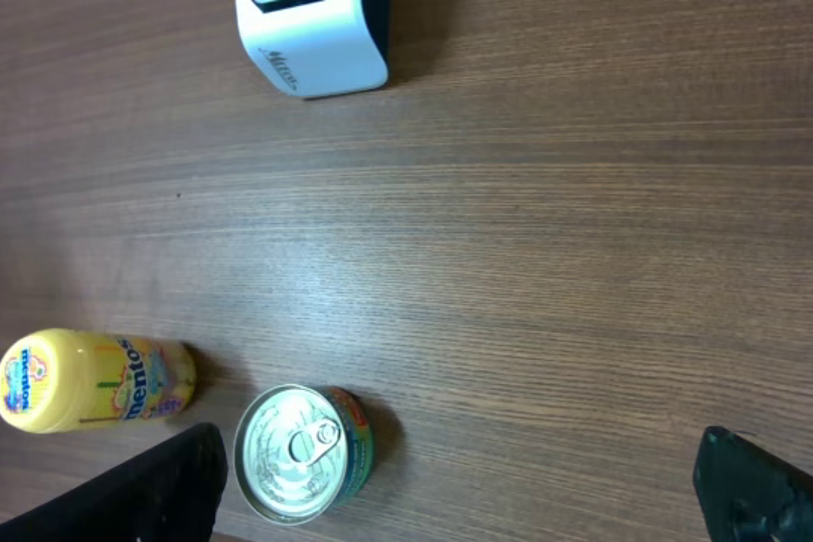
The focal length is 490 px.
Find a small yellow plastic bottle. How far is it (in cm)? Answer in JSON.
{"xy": [82, 381], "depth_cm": 26.4}
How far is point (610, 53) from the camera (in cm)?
29.7
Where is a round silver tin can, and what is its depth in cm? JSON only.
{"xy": [303, 438], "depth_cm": 27.1}
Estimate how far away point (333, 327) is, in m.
0.315
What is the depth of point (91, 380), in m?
0.268
